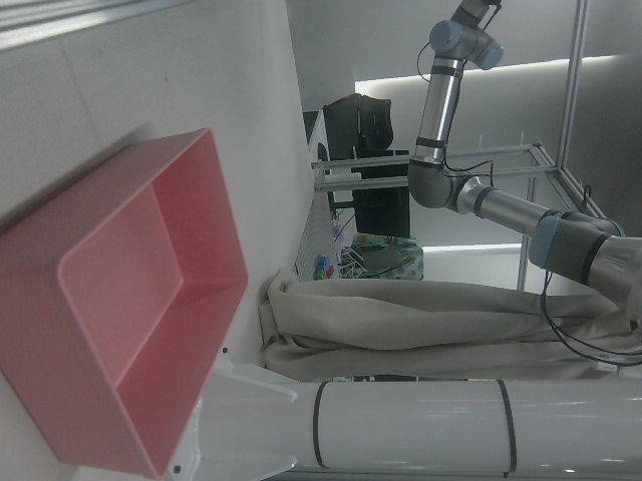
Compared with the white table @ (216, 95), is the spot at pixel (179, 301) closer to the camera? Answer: Yes.
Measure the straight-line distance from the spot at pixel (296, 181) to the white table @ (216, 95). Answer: About 616 mm.
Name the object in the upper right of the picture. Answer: It is a jointed robot arm.
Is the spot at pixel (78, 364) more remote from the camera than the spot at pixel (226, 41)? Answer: No.
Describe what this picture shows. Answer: A sideways view from a robot's wrist or gripper shows an open pink container on a pale flat surface, with a jointed robot arm, metal framing, beige fabric and a cluttered room beyond.
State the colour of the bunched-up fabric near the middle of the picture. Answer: The fabric is beige.
